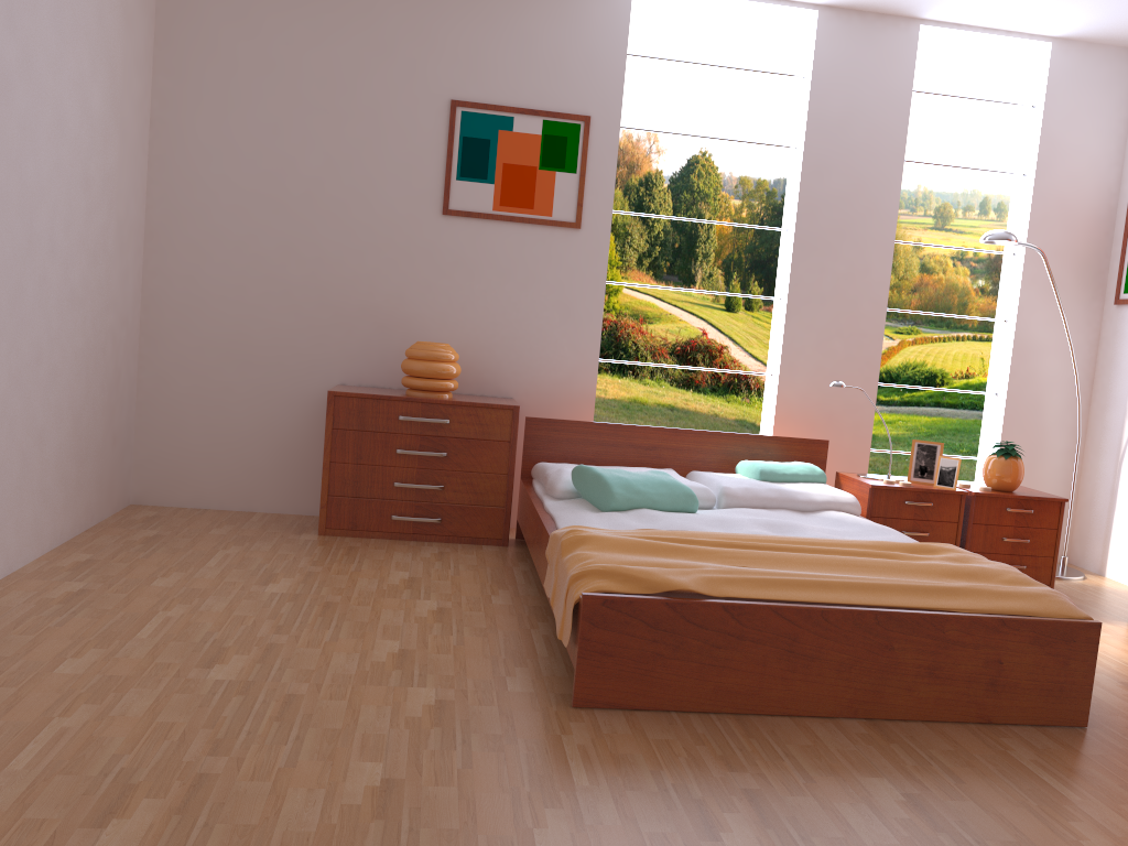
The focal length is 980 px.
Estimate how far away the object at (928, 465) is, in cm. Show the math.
Edges: (928, 440), (921, 484)
True span ≈ 19.3 cm
Span in the image = √((928 - 921)² + (484 - 440)²) = 45 px
Depth = focal length × true span / span in the image = 980 × 19.3 / 45 = 420.3 cm
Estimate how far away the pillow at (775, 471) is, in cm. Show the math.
Edges: (735, 470), (825, 473)
True span ≈ 39.5 cm
Span in the image = √((825 - 735)² + (473 - 470)²) = 90 px
Depth = focal length × true span / span in the image = 980 × 39.5 / 90 = 430.1 cm
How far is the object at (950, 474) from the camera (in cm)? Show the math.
Edges: (951, 456), (946, 488)
True span ≈ 13.8 cm
Span in the image = √((951 - 946)² + (488 - 456)²) = 32 px
Depth = focal length × true span / span in the image = 980 × 13.8 / 32 = 422.6 cm
